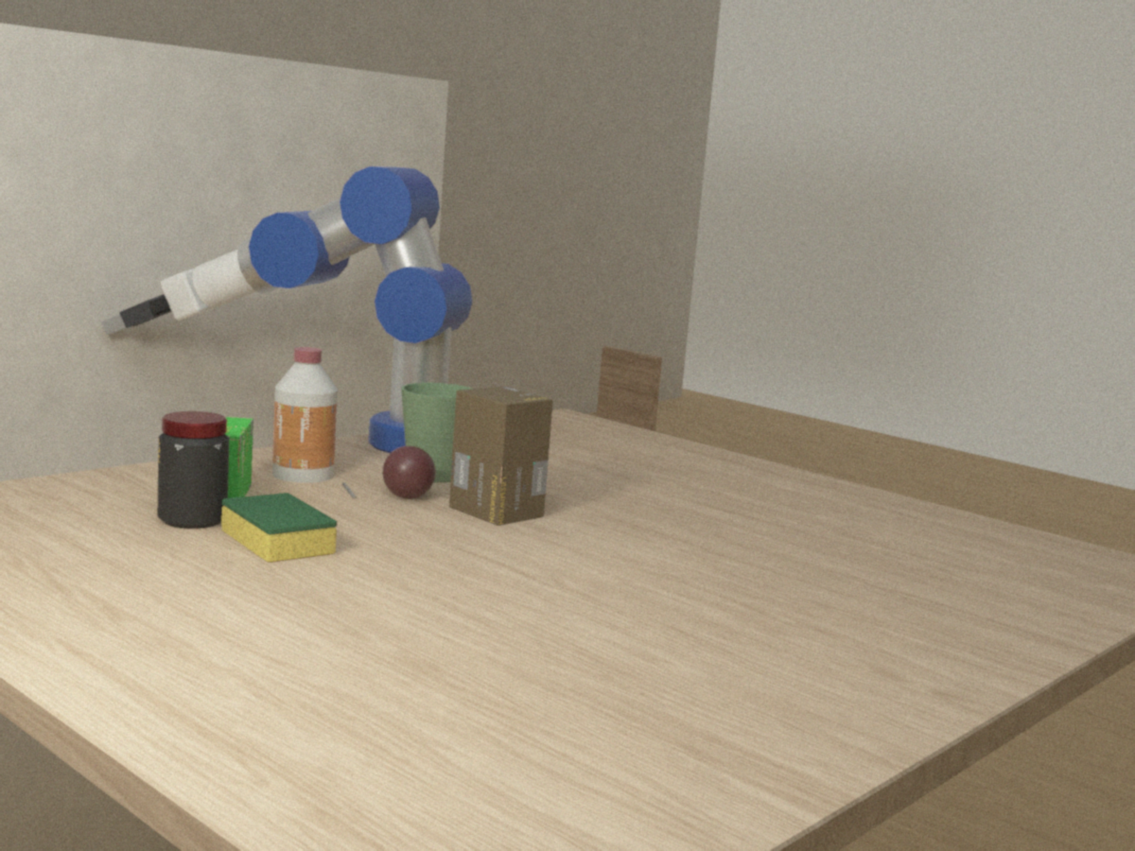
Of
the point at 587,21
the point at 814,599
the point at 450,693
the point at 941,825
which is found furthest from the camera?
the point at 587,21

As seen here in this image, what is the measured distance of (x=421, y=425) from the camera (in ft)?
4.72

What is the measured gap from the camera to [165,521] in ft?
4.00

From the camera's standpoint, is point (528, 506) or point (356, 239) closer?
point (528, 506)

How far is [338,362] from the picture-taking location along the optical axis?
79.26 inches

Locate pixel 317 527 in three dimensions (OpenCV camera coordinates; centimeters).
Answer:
(-22.4, 9.1, 116.2)

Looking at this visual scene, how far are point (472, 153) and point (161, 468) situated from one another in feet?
12.86

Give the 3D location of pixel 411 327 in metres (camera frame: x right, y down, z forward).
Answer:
(-0.185, -0.117, 1.547)

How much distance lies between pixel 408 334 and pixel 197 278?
291 mm

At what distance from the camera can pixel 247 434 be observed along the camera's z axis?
1330 millimetres

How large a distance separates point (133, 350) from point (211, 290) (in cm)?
20.8

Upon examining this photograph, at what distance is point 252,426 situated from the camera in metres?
1.36

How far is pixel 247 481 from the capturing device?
1.35 metres

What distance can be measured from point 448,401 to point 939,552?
0.55 metres

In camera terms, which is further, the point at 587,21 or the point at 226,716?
the point at 587,21

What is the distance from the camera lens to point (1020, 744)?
108.00 inches

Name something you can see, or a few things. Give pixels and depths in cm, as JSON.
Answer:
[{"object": "sponge", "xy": [279, 527], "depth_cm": 114.1}, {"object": "bottle", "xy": [305, 421], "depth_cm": 140.0}]

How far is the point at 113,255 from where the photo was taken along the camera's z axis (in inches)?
67.15
